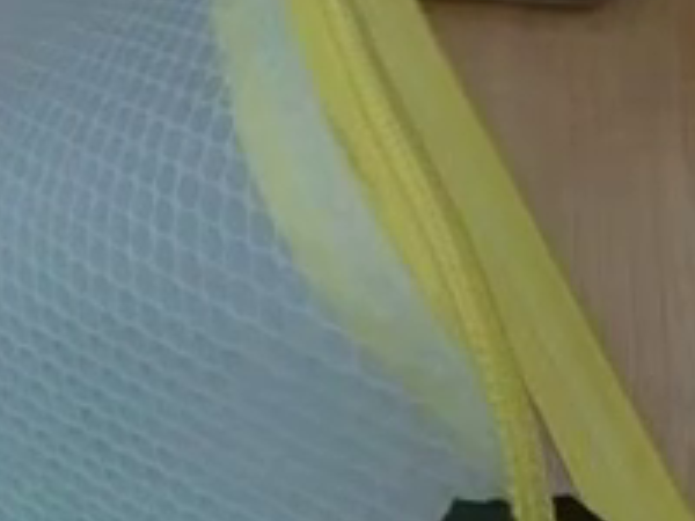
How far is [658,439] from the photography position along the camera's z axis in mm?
203

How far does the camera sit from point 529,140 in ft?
0.784

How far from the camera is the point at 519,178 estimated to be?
0.235 meters

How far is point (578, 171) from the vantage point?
0.233 meters

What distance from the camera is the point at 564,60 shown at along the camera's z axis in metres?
0.246
